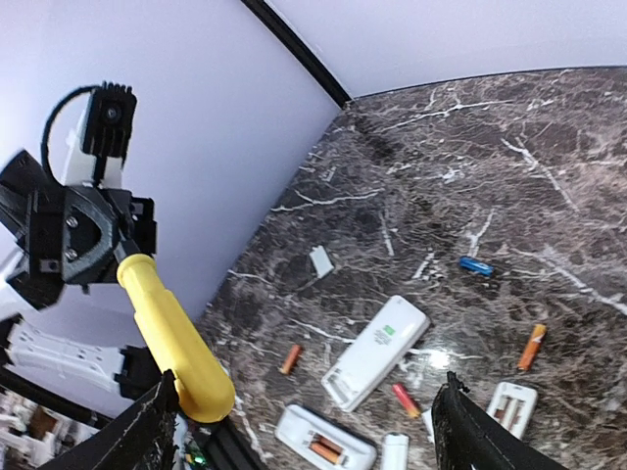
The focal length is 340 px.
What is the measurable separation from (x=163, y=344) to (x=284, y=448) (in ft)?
1.098

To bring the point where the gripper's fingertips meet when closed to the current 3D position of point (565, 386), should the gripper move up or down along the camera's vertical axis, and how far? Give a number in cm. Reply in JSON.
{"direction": "down", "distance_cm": 7.5}

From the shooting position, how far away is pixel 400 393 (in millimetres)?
302

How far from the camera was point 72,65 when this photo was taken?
1.606ft

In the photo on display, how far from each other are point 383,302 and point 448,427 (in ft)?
1.060

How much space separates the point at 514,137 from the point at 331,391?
16.00 inches

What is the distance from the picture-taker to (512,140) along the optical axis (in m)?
0.387

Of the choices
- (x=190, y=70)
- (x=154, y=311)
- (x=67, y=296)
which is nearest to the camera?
(x=154, y=311)

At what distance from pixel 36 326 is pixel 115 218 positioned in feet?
1.998

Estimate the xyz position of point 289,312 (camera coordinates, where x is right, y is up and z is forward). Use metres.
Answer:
(-0.022, -0.117, 0.500)

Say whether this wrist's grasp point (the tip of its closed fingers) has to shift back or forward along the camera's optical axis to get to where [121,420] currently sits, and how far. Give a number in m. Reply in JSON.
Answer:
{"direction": "back", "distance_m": 0.027}

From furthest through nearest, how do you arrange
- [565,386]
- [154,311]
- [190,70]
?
[190,70], [565,386], [154,311]

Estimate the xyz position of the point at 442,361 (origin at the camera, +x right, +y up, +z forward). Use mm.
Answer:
(138, -126, 301)

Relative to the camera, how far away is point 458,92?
52.5 cm

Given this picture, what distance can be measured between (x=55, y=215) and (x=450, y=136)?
51.6cm

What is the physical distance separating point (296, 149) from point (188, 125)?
10.79 inches

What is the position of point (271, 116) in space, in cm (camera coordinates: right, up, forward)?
(-7.7, 28.4, 76.1)

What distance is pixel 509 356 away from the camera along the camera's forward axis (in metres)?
0.256

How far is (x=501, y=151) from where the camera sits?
0.393 meters

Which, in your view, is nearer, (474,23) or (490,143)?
(490,143)

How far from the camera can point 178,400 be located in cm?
9.4

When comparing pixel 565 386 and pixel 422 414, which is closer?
pixel 565 386

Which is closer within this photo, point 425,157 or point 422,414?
point 422,414

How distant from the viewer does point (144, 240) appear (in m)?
0.248

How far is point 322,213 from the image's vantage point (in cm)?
59.1

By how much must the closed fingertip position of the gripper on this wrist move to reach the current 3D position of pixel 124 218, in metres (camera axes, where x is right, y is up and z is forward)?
(-0.095, 0.061, 0.067)

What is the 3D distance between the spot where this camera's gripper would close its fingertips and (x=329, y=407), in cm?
30.1
